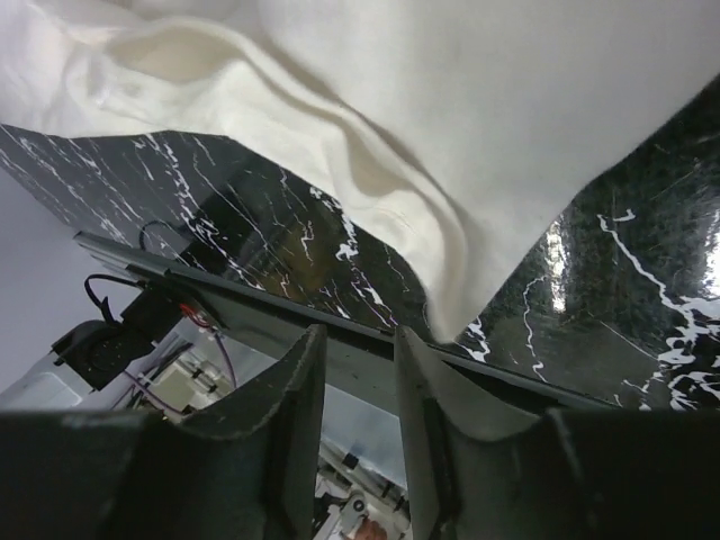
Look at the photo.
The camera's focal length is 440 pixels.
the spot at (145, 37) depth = 0.133 m
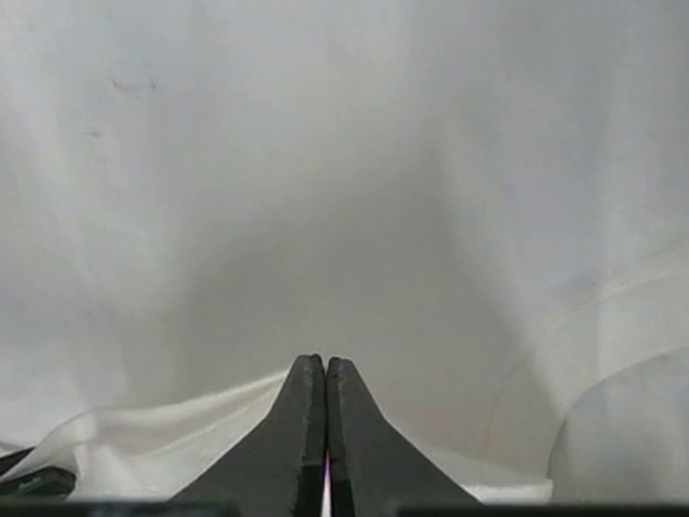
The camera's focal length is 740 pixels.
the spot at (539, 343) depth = 0.225 m
